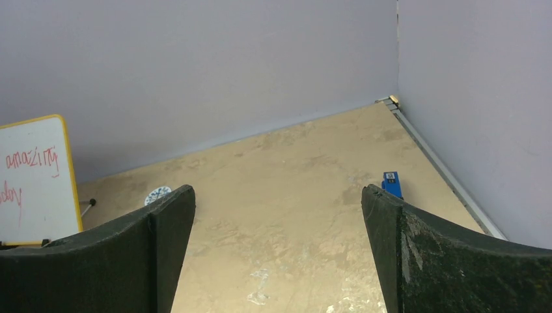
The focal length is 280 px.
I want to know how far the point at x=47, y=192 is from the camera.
Approximately 61.7 cm.
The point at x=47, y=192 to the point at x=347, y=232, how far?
Best guess: 64.6 cm.
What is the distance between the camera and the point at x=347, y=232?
Approximately 47.4 cm.
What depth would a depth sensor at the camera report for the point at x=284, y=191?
It's 59.0 cm away.
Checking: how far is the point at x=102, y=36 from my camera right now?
Depth: 63.4 cm.
